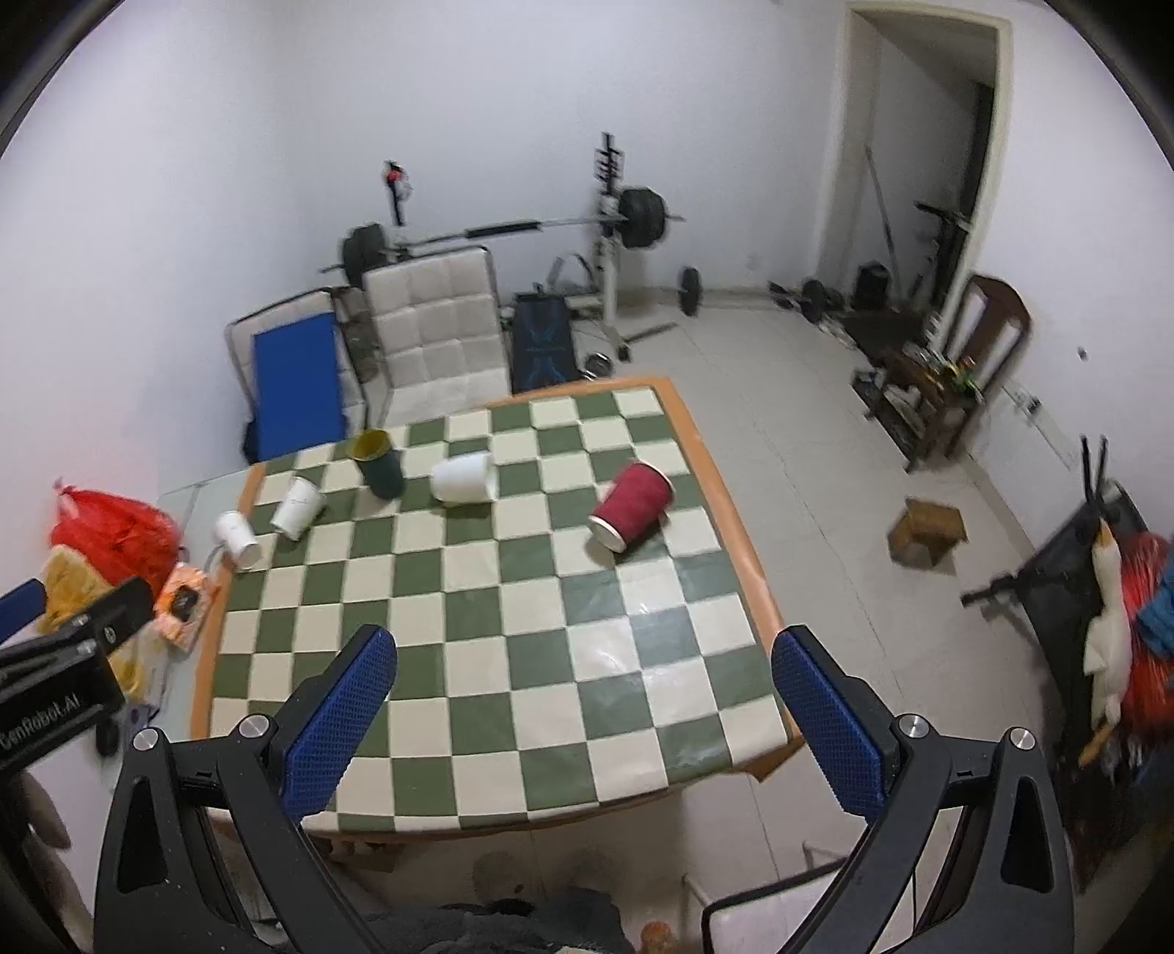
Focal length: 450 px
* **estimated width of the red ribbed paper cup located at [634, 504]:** 7.4 cm
